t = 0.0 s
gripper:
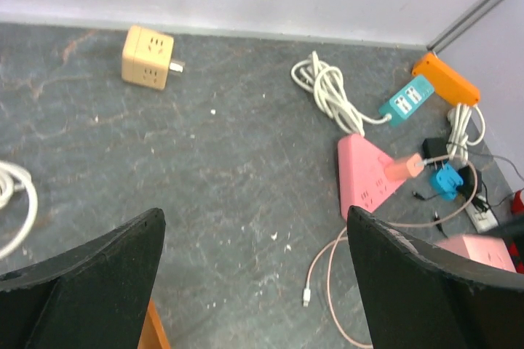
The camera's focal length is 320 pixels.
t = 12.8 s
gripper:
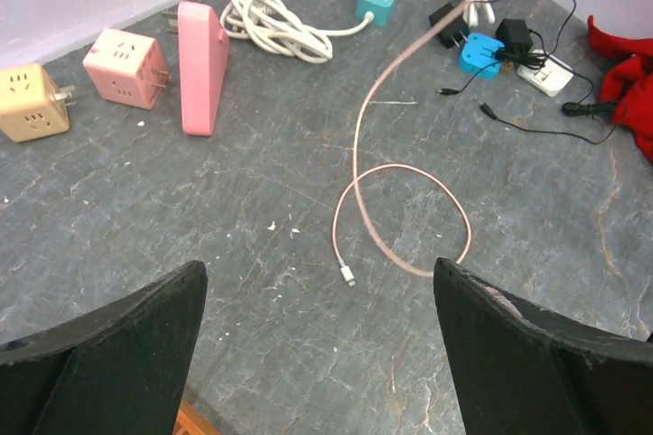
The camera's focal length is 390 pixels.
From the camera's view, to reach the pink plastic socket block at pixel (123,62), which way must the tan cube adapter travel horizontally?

right

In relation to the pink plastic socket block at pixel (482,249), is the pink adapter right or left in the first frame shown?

left

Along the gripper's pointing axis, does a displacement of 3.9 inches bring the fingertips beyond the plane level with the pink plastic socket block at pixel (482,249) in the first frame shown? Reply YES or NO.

YES

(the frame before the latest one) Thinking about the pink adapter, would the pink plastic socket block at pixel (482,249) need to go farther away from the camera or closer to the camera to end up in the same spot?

farther

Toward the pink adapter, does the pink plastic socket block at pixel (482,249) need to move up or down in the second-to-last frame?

up

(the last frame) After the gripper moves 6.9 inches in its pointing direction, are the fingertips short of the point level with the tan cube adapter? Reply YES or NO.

YES

